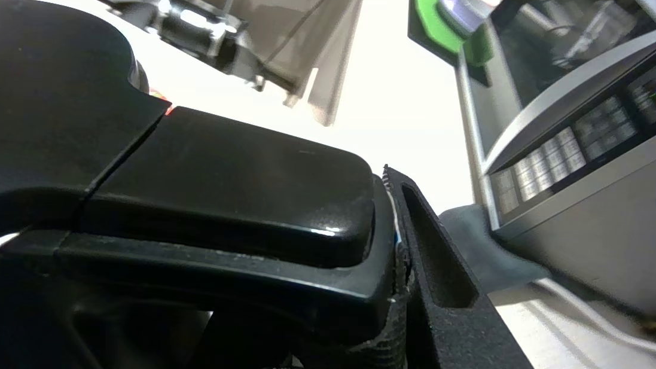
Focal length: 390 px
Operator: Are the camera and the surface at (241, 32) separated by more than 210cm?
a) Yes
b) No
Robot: b
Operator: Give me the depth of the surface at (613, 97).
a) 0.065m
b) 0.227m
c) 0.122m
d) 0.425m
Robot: d
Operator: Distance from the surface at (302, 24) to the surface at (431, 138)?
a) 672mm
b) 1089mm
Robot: b
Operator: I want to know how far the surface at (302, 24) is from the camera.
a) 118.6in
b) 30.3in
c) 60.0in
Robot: c
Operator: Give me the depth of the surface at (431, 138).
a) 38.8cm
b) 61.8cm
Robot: b
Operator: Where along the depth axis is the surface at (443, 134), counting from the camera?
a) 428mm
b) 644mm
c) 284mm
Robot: b
